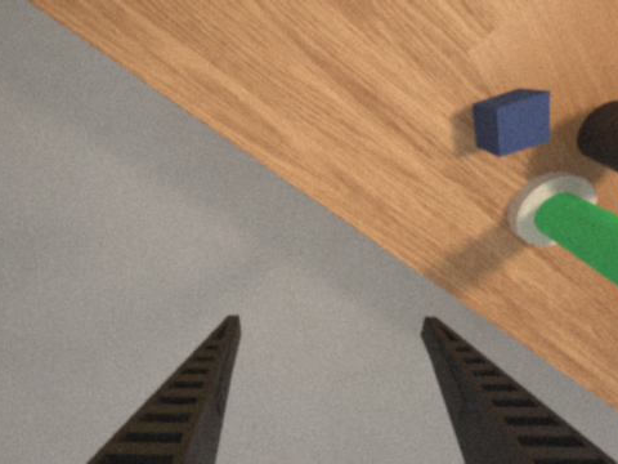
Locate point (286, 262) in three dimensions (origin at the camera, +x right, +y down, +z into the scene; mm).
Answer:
(-94, 122, 1311)

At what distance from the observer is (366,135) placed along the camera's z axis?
362 millimetres

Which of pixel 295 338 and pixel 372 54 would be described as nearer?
pixel 372 54

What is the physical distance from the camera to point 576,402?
1.76m

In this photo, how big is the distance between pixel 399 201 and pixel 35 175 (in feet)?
4.27

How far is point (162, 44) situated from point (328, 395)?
5.640 ft

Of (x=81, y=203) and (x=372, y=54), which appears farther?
(x=81, y=203)

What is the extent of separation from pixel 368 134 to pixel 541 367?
1835 millimetres

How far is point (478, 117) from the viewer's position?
34.6 cm

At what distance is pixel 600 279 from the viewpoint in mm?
459

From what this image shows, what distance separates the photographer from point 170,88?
0.33 meters

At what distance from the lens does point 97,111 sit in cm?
103.3

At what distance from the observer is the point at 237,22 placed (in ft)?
1.02

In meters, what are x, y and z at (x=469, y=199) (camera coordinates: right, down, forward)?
(0.193, -0.040, 0.400)

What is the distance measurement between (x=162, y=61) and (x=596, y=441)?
109.18 inches

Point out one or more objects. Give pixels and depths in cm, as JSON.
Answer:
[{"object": "block", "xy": [513, 121], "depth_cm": 31.3}]

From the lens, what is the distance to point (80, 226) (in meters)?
1.21
